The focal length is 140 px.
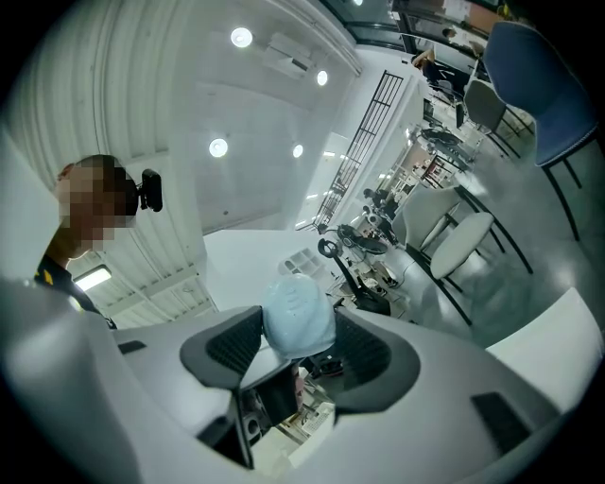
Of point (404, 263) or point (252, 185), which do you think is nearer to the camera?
point (404, 263)

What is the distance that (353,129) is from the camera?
14.358 feet

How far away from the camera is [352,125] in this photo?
4310 millimetres

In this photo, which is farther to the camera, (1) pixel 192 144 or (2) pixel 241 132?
(2) pixel 241 132

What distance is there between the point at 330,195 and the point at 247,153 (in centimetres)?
380.5

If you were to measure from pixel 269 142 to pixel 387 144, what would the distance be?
3942 millimetres

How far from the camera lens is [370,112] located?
364.3 cm

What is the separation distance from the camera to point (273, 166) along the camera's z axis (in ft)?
16.749

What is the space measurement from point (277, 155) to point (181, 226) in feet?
15.128

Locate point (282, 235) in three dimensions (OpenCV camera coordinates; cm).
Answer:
(-51.3, -6.7, 383.4)

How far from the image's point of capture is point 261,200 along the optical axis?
5.827m

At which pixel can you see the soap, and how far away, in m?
(299,318), 0.086 m

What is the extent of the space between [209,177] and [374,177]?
5.777 m

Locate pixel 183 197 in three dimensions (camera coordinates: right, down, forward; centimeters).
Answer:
(-116.3, -40.9, 115.3)

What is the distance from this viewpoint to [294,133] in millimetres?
4679

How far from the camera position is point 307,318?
0.086m

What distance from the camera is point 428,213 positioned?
773 mm

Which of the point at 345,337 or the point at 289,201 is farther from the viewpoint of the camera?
the point at 289,201
